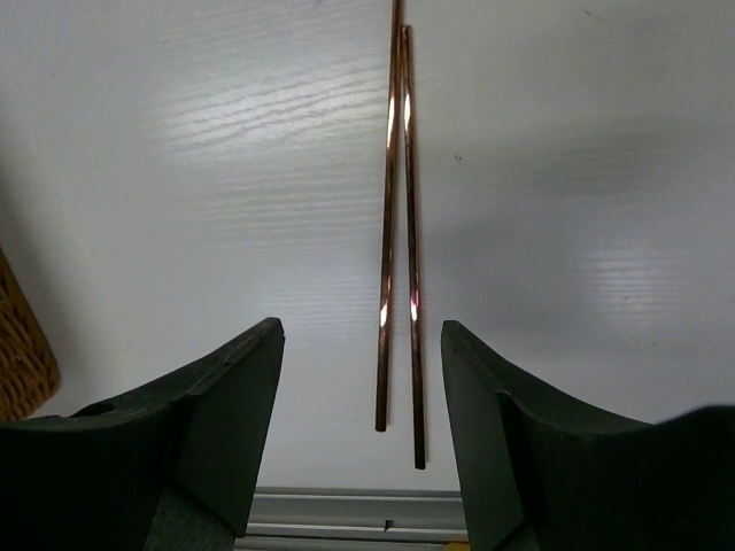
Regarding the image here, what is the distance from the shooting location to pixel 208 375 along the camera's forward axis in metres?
0.095

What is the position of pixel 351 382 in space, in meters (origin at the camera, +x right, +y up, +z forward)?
(-0.014, -0.062, 0.251)

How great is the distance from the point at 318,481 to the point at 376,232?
0.556ft

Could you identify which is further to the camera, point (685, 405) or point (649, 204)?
point (685, 405)

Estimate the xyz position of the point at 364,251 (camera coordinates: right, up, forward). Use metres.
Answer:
(-0.006, 0.010, 0.221)

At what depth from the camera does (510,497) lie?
0.071 metres

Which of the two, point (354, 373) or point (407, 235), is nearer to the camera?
point (407, 235)

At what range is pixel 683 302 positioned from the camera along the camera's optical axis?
20.5cm

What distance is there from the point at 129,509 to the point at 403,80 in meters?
0.176

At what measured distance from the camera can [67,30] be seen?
20.5 centimetres

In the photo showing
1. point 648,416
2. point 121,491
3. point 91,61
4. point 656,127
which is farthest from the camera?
point 648,416

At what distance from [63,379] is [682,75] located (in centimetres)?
37.1

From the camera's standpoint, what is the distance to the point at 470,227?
0.208 meters

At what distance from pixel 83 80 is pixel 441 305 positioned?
0.204 m

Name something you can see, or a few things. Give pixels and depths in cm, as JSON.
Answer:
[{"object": "desk", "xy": [172, 172], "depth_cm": 22.3}]

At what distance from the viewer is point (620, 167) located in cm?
18.8

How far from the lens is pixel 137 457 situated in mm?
62

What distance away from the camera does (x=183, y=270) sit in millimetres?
242
